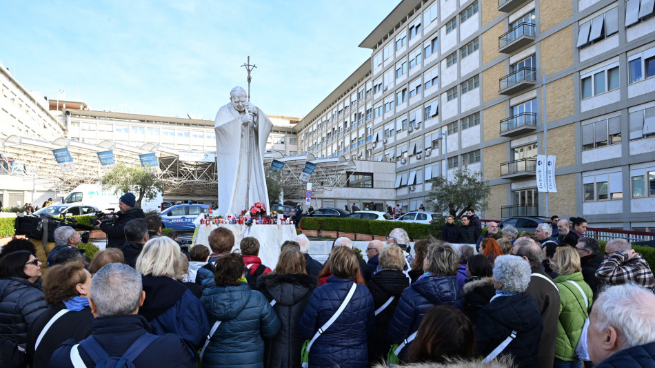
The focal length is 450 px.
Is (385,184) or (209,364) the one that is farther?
(385,184)

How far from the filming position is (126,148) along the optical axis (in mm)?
42594

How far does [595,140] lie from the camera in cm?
2502

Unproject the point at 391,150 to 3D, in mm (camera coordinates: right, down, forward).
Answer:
(7141, -3705, 50562)

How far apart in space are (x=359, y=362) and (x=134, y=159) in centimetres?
4631

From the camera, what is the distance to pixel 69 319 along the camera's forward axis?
299 centimetres

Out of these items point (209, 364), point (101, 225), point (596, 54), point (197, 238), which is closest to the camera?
point (209, 364)

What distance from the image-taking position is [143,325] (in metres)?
2.52

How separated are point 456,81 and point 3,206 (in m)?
44.7

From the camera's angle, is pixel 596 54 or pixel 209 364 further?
pixel 596 54

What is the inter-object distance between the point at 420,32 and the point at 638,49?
78.6ft

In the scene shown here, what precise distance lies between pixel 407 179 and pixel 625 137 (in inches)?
975

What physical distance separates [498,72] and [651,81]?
38.8 ft

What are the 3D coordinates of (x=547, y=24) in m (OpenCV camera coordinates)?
(13.76, -9.95, 28.20)

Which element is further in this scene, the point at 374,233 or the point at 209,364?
the point at 374,233

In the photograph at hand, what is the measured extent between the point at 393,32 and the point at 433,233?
37492 mm

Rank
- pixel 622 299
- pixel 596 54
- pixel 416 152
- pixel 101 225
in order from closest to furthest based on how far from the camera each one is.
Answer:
pixel 622 299 < pixel 101 225 < pixel 596 54 < pixel 416 152

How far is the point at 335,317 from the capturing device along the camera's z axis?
3736 mm

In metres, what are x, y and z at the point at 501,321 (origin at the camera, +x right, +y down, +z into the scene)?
(1.30, 1.02, 3.36)

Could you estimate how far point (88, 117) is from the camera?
75875 mm

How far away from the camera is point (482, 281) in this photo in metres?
3.93

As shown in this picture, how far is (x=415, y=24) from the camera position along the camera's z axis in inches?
1777

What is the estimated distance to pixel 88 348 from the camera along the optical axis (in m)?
2.31
